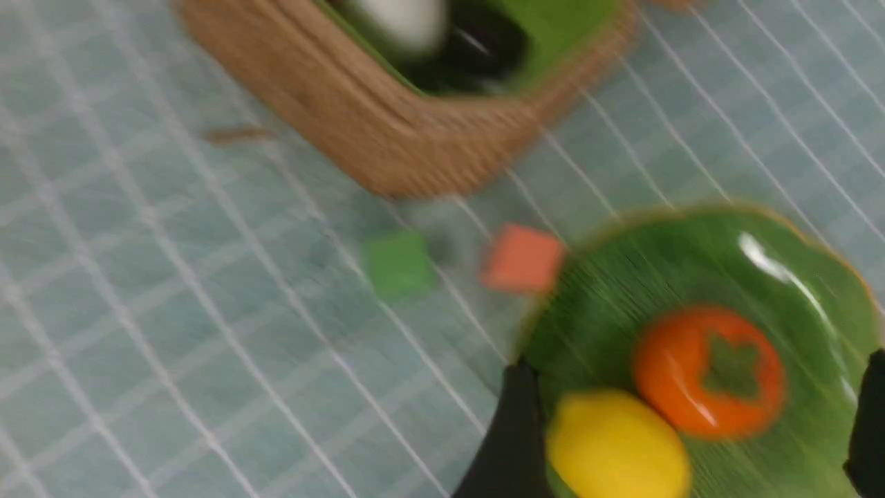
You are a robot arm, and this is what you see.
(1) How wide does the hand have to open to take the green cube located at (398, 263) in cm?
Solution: 4.0
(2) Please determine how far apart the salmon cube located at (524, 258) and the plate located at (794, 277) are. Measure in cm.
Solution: 18.4
